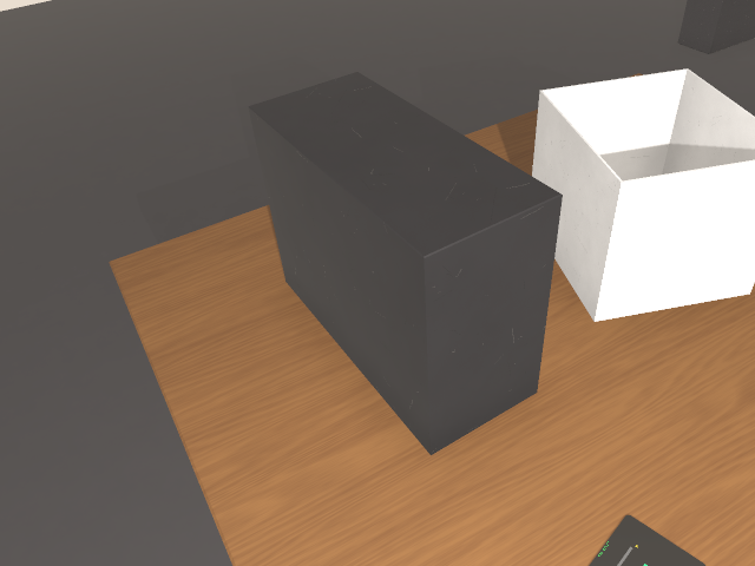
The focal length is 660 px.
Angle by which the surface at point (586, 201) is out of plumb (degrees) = 0
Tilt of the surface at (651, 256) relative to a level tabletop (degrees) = 90
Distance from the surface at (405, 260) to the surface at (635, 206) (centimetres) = 21.9
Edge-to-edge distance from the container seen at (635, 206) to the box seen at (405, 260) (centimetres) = 9.5
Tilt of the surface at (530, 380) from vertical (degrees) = 0
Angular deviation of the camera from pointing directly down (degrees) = 50
